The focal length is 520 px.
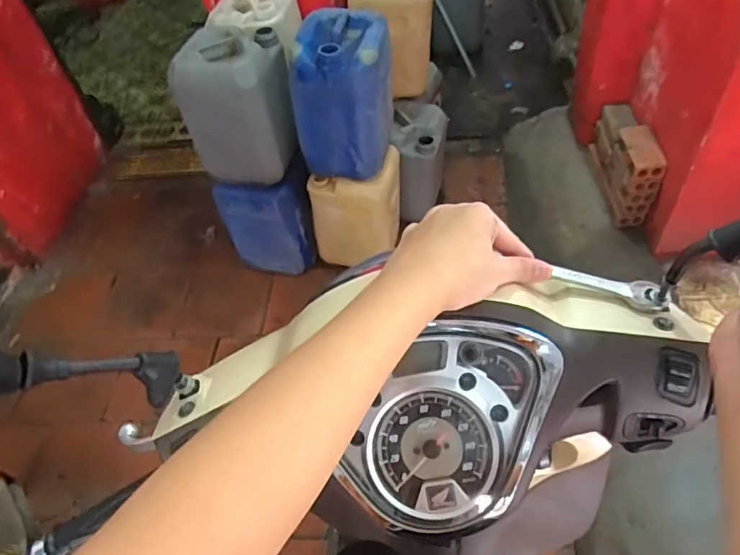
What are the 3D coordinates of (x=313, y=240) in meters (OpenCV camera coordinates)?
(-0.192, -0.124, 1.765)

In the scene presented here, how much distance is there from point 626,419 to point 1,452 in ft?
6.854

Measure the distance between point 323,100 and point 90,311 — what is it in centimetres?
119.5

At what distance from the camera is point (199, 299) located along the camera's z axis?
72.69 inches

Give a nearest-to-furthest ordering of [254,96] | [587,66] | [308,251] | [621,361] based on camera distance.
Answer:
[621,361], [254,96], [308,251], [587,66]

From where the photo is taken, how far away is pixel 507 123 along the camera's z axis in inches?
95.37

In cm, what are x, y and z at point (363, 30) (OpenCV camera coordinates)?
(-1.7, -66.6, 140.8)

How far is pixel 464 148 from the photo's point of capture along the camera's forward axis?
2.202m

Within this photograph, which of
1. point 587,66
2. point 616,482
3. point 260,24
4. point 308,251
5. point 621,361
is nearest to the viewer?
point 621,361

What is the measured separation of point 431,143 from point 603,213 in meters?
0.749

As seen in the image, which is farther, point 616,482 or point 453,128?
point 453,128

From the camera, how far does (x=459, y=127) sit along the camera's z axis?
2.403 meters

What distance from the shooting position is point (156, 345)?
179.9 centimetres

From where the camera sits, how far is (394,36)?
1.672 metres

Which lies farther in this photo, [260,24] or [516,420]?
[260,24]

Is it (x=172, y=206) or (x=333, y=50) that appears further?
(x=172, y=206)

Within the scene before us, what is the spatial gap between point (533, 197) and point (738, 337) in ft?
6.235

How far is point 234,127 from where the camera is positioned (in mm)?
1443

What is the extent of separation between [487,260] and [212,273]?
1.638 meters

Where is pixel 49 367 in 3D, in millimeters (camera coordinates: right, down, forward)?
(-210, 59, 340)

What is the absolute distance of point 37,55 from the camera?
1.954m

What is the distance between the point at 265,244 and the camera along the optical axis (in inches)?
65.79

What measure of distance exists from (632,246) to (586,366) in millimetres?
1731
